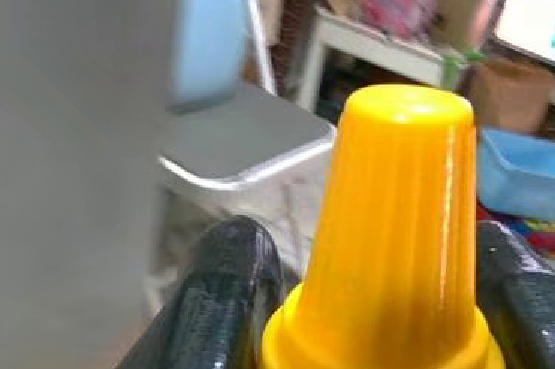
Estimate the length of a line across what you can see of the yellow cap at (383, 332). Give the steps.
Real size: about 2.6 cm
Opposite edges: (266, 328), (493, 336)
Size in the image = sqrt((493 - 266)^2 + (336 - 328)^2) = 227 px
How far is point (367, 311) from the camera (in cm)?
6.2
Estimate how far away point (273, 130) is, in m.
1.04
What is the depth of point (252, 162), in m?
0.94
